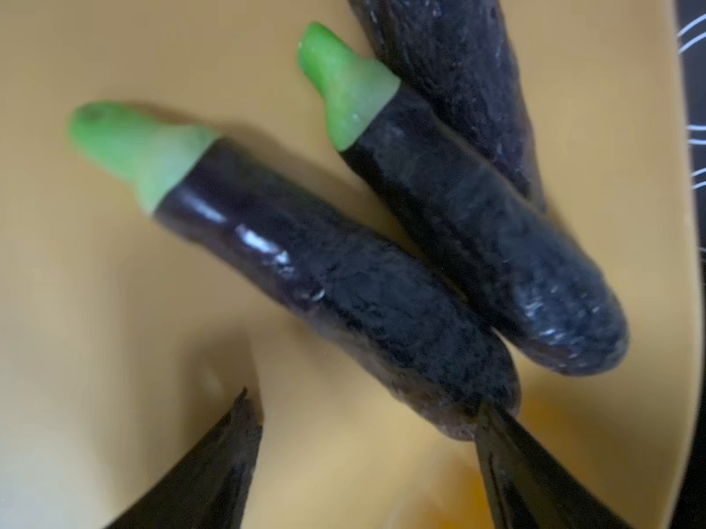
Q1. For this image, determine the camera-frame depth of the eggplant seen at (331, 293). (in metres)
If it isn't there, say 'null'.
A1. 0.078

